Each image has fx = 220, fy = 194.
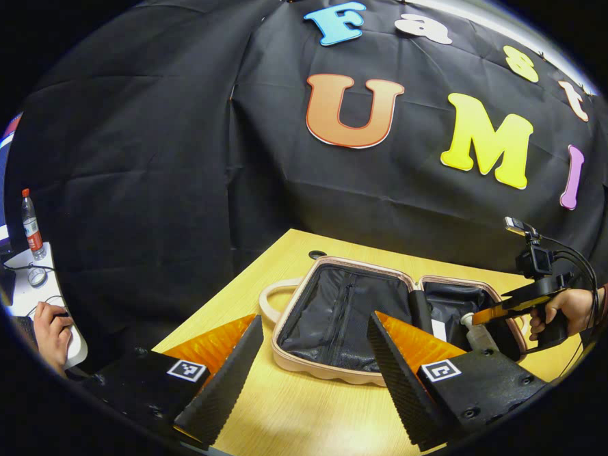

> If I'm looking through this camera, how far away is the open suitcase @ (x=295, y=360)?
9.0 inches
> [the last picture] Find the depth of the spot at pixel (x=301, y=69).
20.5 inches
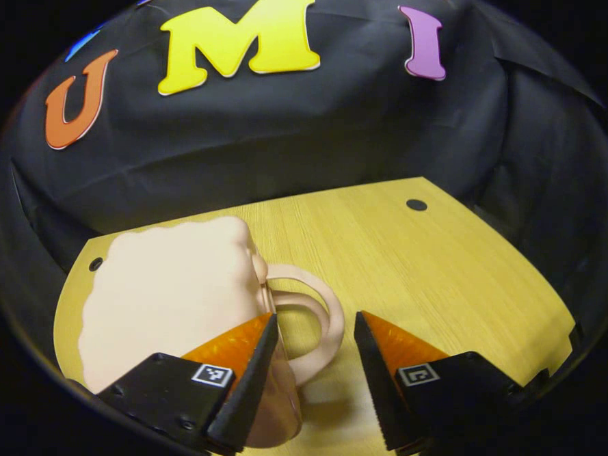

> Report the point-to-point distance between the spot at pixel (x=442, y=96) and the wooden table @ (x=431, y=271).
20.1 inches
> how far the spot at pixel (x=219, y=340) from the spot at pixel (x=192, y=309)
1.4 inches
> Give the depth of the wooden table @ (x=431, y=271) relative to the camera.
11.9 inches
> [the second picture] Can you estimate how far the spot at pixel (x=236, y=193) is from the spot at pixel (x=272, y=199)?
3.4 inches
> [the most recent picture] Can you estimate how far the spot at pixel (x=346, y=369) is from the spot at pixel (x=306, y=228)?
11.6 inches
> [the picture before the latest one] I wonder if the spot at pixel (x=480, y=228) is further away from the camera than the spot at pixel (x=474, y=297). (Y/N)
Y
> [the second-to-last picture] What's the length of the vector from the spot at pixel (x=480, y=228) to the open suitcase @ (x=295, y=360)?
26.1 inches
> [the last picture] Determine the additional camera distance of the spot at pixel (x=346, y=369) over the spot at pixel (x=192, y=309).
3.2 inches
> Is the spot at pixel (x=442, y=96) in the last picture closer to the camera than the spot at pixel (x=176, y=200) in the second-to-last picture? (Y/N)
Y
